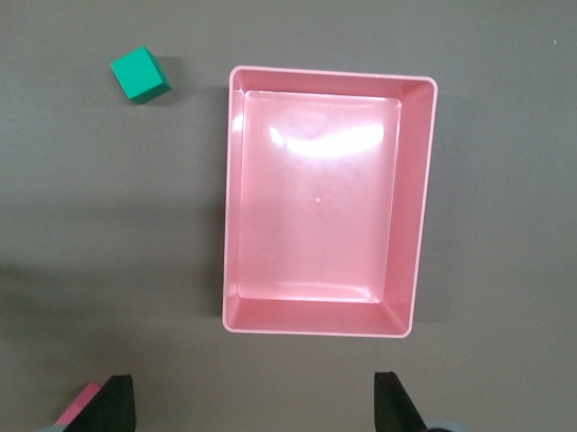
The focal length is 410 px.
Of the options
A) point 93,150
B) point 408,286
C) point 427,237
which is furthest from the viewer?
point 427,237

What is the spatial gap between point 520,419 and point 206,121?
678 millimetres

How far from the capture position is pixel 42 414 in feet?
2.03

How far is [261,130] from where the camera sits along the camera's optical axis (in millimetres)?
574

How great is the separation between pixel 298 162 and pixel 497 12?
336 millimetres

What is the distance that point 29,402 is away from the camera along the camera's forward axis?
2.021 feet

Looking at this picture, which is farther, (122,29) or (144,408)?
(144,408)

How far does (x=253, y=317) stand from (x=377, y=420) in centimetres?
41.3

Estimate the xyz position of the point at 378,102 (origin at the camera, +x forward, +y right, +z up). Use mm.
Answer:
(575, 125, 157)

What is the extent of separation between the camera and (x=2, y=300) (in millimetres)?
592

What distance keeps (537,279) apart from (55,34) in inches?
30.41

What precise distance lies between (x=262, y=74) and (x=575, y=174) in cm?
47.4

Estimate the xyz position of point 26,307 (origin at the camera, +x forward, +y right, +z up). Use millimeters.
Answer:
(595, -391, -137)

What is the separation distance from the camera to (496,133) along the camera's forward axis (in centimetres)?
58.7

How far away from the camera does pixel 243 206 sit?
1.930 ft

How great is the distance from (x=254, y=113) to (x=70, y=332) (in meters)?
0.43

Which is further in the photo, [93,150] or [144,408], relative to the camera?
[144,408]

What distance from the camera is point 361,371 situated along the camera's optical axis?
630 millimetres

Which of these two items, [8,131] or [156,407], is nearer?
[8,131]

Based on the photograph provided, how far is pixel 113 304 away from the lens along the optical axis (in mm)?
600

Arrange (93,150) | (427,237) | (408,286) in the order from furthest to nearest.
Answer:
(427,237) > (93,150) > (408,286)

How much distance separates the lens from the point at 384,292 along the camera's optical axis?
2.007 ft

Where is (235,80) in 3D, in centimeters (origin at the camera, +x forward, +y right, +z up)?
(49.1, -6.4, 16.1)
